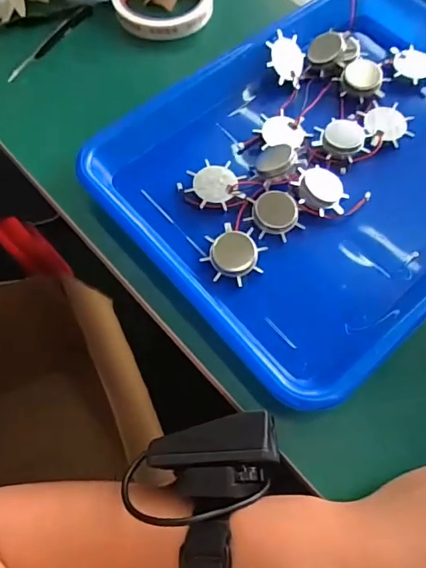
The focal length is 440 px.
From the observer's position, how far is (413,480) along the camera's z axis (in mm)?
234

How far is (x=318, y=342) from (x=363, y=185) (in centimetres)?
13.1

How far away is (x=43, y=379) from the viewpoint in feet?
3.56

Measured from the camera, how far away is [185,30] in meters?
0.40

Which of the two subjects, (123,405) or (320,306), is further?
(123,405)

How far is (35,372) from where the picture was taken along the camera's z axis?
1078 millimetres

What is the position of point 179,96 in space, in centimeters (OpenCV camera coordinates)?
(-2.6, -14.8, 35.2)

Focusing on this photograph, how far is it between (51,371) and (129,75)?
0.81 m

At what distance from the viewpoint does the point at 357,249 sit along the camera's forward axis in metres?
0.32

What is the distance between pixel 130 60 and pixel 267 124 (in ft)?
0.62

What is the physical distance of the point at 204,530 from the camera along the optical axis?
227 mm

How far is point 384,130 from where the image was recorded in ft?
1.14

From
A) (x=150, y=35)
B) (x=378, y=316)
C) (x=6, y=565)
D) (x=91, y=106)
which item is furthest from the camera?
(x=91, y=106)

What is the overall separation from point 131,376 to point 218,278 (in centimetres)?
46.8

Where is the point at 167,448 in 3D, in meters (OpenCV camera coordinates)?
(-0.025, 0.091, 0.246)

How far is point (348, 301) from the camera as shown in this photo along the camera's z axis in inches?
11.89

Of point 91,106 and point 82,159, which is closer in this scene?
point 82,159

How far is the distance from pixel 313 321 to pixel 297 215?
0.08 metres

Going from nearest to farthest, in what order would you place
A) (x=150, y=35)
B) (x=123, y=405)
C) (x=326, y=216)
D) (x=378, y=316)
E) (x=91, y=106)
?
(x=378, y=316) → (x=326, y=216) → (x=150, y=35) → (x=91, y=106) → (x=123, y=405)

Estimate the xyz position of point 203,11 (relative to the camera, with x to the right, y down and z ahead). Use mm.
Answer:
(-9, -249, 405)

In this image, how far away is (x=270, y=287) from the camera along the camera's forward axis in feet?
1.00

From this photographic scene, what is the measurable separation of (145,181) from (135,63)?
18.9 cm

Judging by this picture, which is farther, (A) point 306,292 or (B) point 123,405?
(B) point 123,405
